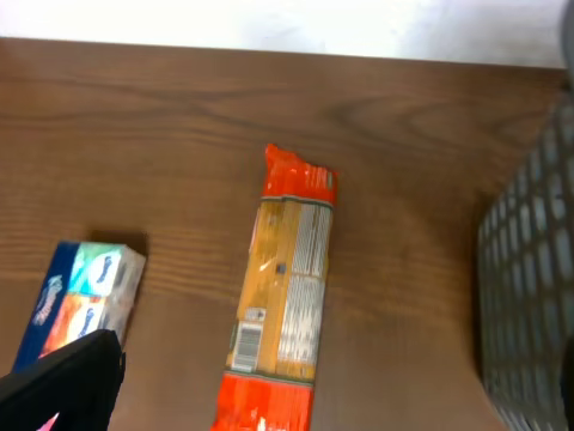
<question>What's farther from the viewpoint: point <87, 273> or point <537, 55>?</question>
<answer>point <537, 55></answer>
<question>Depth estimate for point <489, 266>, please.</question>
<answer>approx. 13.3 inches</answer>
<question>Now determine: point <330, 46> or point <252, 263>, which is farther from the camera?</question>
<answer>point <330, 46></answer>
